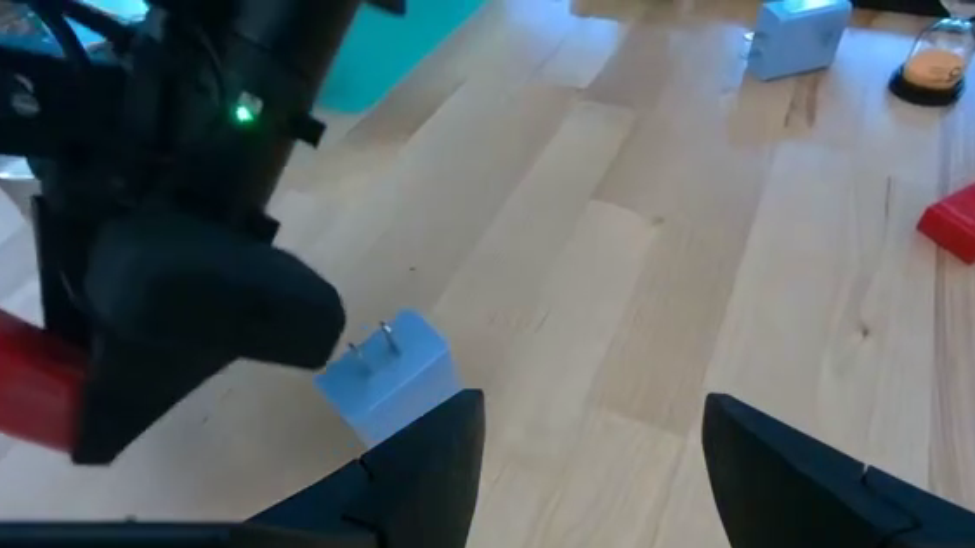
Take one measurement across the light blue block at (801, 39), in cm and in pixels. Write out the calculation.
Real span ≈ 6.2 cm
Opposite edges: (753, 39), (840, 39)
Span in pixels = 840 − 753 = 87 px
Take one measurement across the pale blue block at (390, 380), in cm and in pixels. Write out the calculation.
Real span ≈ 4.5 cm
Opposite edges: (342, 416), (445, 340)
Span in pixels = √((445 − 342)² + (416 − 340)²) = 128 px
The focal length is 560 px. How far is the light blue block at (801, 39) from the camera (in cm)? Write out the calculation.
Distance from the camera = focal length × real span ÷ span in pixels = 560 × 6.2 ÷ 87 = 39.9 cm
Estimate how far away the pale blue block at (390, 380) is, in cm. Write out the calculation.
Distance from the camera = focal length × real span ÷ span in pixels = 560 × 4.5 ÷ 128 = 19.7 cm
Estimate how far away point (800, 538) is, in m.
0.072
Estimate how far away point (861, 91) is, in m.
0.396
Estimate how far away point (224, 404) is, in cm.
26.5
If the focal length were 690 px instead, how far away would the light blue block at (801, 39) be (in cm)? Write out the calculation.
Distance from the camera = focal length × real span ÷ span in pixels = 690 × 6.2 ÷ 87 = 49.2 cm
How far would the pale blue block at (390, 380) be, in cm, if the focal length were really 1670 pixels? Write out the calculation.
Distance from the camera = focal length × real span ÷ span in pixels = 1670 × 4.5 ÷ 128 = 58.7 cm
